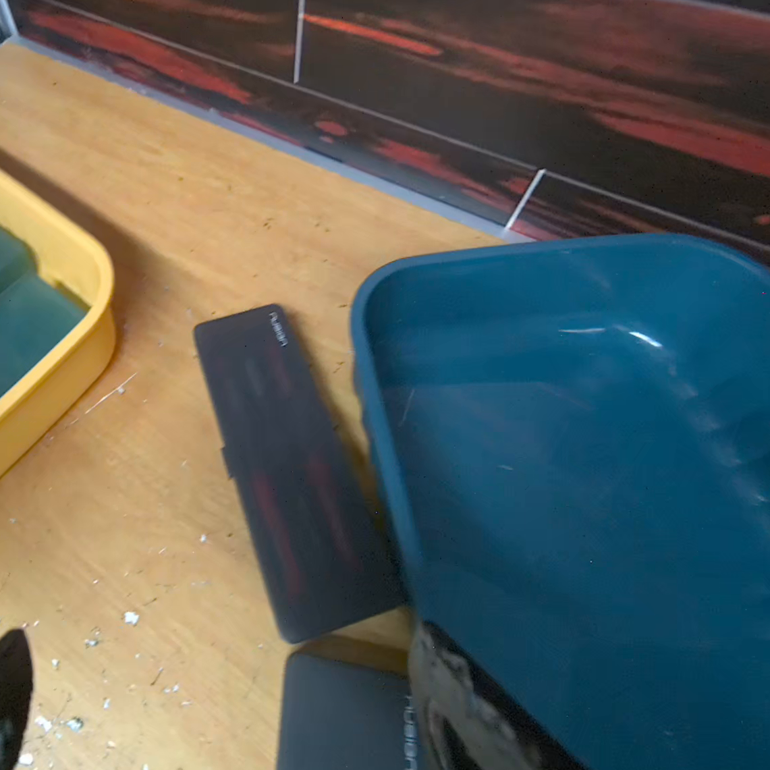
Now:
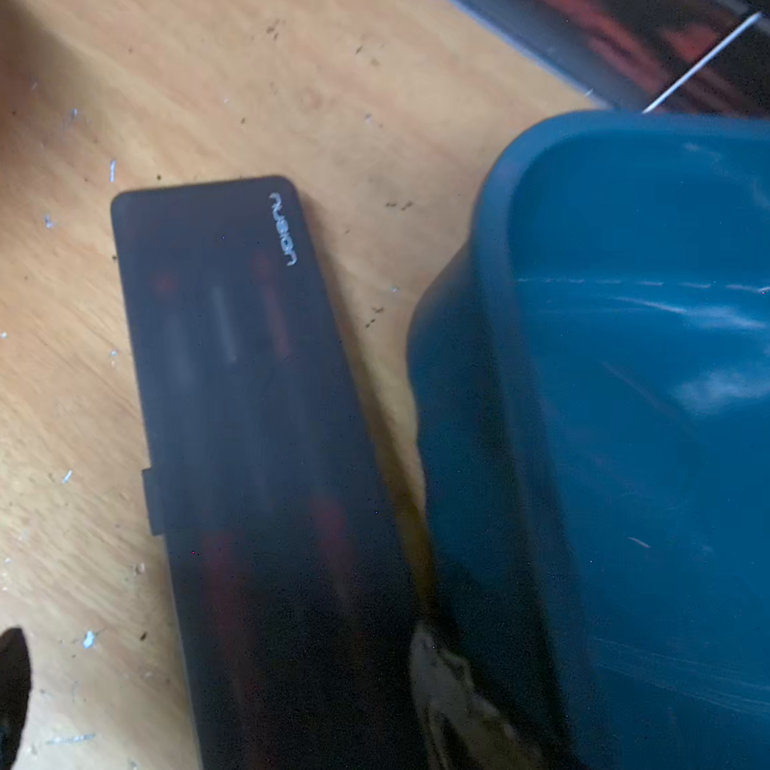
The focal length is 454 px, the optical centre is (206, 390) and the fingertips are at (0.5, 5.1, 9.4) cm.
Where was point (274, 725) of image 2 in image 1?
[299, 566]
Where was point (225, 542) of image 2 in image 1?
[264, 478]
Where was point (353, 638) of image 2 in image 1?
[335, 522]
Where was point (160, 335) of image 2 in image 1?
[223, 387]
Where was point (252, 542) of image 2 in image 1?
[278, 478]
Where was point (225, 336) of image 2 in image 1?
[254, 384]
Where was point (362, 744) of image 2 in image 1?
[343, 567]
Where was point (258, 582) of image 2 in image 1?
[283, 497]
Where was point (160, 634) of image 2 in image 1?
[238, 533]
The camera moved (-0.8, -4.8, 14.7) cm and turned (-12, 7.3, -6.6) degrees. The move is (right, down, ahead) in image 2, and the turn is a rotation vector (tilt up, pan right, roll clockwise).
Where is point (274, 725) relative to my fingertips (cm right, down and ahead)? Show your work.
Match in image 1: (299, 566)
Lens distortion: small
Without the rotation = (299, 566) rotated by (12, -7.3, 6.6) degrees = (222, 467)
Disparity in y = 467 - 725 = -258 px
Pixels from centre = 467 - 390 = 77 px
Depth = (focal length × move down - pixels from centre × move ahead) / disparity = (454 × (-4.8) - 77 × 14.7) / (-258) = (-2179.2 - 1131.9) / (-258) = -3311.1 / (-258) = 12.8 cm
Right of the camera ≈ 1.9 cm
Down from the camera ≈ 8.8 cm
From the fingertips = (right, down, depth) - fingertips = (1.9, 8.8, 12.8) - (0.5, 5.1, 9.4) = (1.4, 3.7, 3.4) cm
Is that point where the fingertips would close? no
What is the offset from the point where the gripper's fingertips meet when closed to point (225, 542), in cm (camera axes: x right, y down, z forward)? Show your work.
Match in image 1: (264, 478)
Lens distortion: small
Without the rotation = (264, 478) rotated by (12, -7.3, 6.6) degrees = (200, 384)
Disparity in y = 384 - 542 = -158 px
Pixels from centre = 384 - 390 = -6 px
Depth = (focal length × move down - pixels from centre × move ahead) / disparity = (454 × (-4.8) - (-6) × 14.7) / (-158) = (-2179.2 - (-88.2)) / (-158) = -2091 / (-158) = 13.2 cm
Right of the camera ≈ 0.5 cm
Down from the camera ≈ 4.1 cm
From the fingertips = (right, down, depth) - fingertips = (0.5, 4.1, 13.2) - (0.5, 5.1, 9.4) = (0.0, -1.0, 3.8) cm
Is that point where the fingertips would close? no
